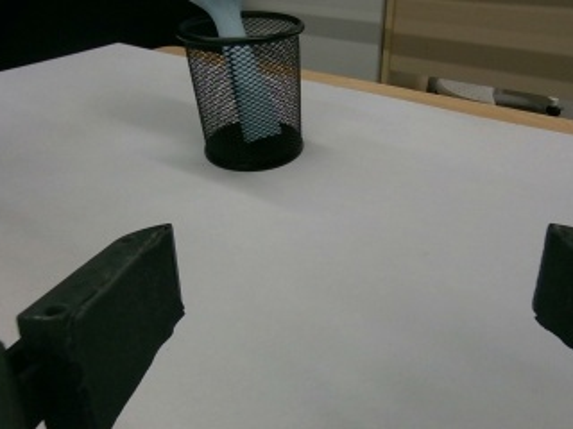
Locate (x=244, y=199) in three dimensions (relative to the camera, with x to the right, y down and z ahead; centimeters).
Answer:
(-2.8, -1.1, 27.5)

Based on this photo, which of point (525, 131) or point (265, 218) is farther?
point (525, 131)

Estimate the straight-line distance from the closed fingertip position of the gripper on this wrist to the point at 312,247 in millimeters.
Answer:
121

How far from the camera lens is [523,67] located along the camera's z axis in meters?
1.197

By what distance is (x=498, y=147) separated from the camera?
319mm

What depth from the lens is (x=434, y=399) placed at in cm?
15.2

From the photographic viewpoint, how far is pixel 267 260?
225mm

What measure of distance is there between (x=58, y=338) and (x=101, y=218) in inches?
8.89

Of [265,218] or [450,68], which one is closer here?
[265,218]

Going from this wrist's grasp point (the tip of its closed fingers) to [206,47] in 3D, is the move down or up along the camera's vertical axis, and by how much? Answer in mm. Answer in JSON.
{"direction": "up", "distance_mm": 115}

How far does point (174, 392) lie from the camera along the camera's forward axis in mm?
164

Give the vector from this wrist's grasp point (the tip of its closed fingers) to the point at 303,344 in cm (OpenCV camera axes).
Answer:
(-1.1, 5.3, 6.7)

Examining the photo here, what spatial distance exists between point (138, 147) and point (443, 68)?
1310 millimetres

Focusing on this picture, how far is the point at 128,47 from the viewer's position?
0.633 metres

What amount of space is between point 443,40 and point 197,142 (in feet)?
4.132

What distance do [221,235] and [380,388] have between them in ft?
0.433

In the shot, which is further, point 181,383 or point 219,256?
point 219,256

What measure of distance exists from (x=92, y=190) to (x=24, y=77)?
0.329 meters

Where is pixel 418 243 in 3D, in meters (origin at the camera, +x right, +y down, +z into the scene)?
(0.079, 0.018, 0.227)

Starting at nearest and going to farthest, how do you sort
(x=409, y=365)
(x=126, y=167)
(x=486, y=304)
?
(x=409, y=365), (x=486, y=304), (x=126, y=167)

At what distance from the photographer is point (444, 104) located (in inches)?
17.34

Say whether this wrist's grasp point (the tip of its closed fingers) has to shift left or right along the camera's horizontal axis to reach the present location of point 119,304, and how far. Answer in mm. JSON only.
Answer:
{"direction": "left", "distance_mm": 47}

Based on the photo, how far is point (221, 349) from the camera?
7.04 inches

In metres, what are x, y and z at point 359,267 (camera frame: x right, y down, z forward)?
(0.041, 0.029, 0.215)

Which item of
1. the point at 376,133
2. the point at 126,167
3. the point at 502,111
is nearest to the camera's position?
the point at 126,167

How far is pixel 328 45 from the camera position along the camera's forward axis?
152.8cm

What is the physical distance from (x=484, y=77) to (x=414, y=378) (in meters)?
1.404
